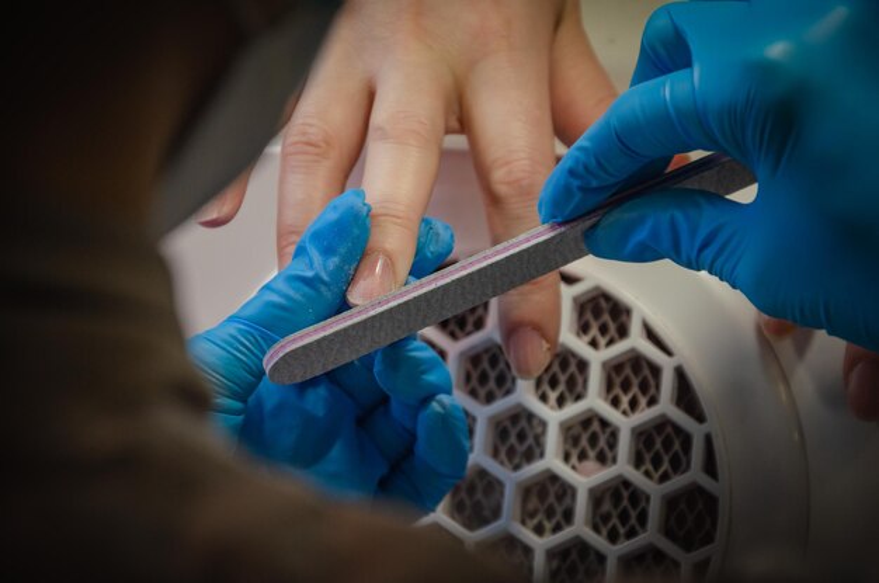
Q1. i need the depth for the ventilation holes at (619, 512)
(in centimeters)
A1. about 37 cm

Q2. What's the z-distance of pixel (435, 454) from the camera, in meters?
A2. about 0.35 m

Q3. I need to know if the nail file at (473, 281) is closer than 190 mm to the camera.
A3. no

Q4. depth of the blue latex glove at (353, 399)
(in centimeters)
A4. about 37 cm

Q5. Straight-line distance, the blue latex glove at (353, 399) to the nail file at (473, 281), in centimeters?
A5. about 7 cm

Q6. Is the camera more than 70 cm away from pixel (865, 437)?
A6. no

